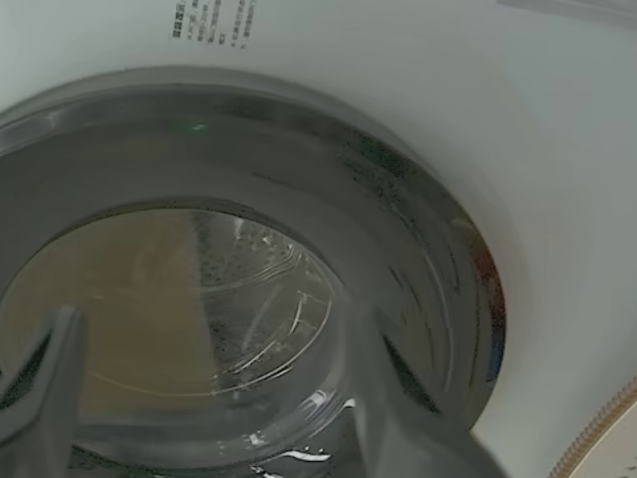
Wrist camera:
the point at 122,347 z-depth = 55.4 centimetres
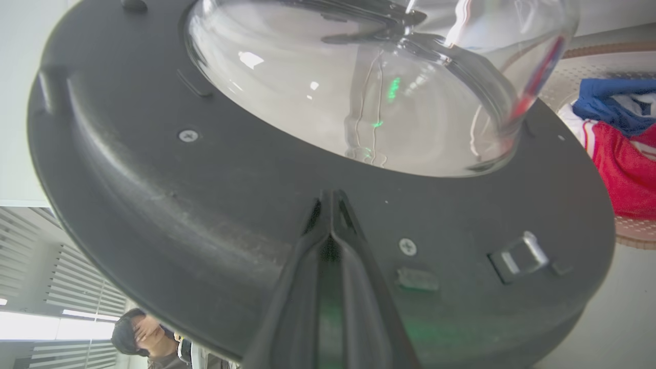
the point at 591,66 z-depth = 35.4 centimetres
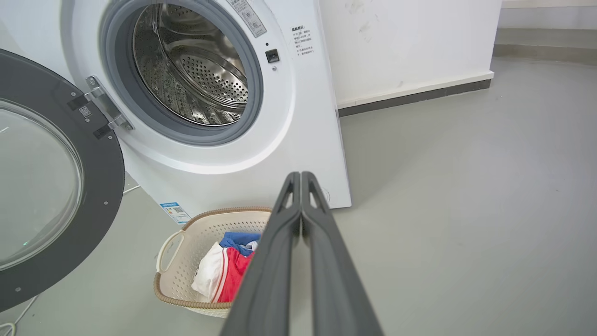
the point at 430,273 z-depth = 51.8 centimetres
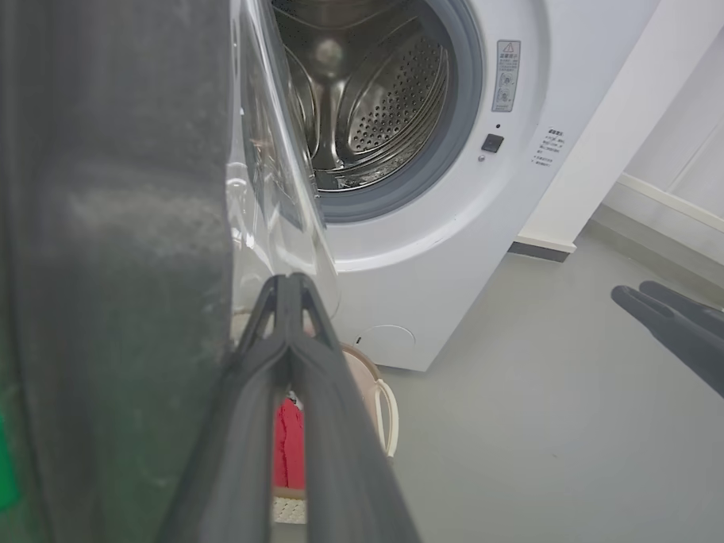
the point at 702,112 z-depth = 147.2 centimetres
